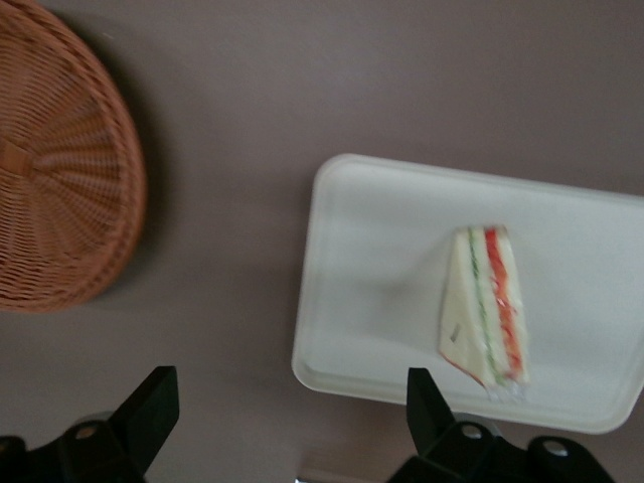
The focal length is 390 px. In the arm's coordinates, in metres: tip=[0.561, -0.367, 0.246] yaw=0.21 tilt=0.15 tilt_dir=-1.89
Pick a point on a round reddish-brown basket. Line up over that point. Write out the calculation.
Round reddish-brown basket: at (72, 175)
Spot straight below the gripper: (329, 229)
Error right in the picture: about -0.252 m
Error up in the picture: about 0.057 m
Picture right, in the arm's axes = (cos(yaw), sin(yaw)) = (cos(0.21), sin(0.21)) = (0.978, 0.208)
Picture up, in the arm's axes = (-sin(yaw), cos(yaw)) = (-0.208, 0.978)
Move = error right * picture right + error up * picture up = -0.252 * (0.978, 0.208) + 0.057 * (-0.208, 0.978) = (-0.258, 0.003) m
Target = tip + move = (0.561, -0.367) + (-0.258, 0.003) = (0.303, -0.364) m
Length of the move = sqrt((-0.258)^2 + 0.003^2) = 0.258 m
Lined up before moving (within 0.02 m)? 0.258 >= 0.02, so no
